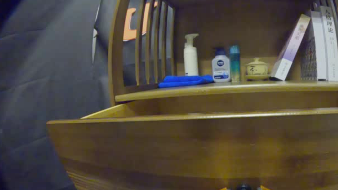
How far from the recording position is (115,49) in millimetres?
389

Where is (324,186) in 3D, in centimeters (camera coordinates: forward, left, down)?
(9.3, -13.0, 9.5)

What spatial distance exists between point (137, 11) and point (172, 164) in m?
1.24

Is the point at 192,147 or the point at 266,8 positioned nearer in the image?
the point at 192,147

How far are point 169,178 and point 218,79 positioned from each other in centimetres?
49.2

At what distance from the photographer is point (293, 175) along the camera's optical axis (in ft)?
0.35

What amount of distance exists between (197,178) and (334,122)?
0.13m

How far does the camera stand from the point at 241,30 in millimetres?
573

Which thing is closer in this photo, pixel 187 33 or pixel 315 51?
pixel 315 51

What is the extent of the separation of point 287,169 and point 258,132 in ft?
0.15

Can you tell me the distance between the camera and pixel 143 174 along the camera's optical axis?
0.17 metres

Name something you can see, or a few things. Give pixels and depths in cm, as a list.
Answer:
- blue cloth (185, 80): 52.6 cm
- countertop (247, 89): 26.5 cm
- drawer (249, 154): 12.2 cm
- lidded ceramic jar (257, 68): 49.2 cm
- white pump bottle (190, 55): 58.2 cm

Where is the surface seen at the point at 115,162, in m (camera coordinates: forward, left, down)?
(0.179, 0.066, 0.078)

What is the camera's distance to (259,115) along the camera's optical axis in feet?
0.39

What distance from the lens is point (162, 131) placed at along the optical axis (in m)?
0.15

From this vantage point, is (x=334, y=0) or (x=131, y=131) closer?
(x=131, y=131)

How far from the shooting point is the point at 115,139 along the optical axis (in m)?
0.17

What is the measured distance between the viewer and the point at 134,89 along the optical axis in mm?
449
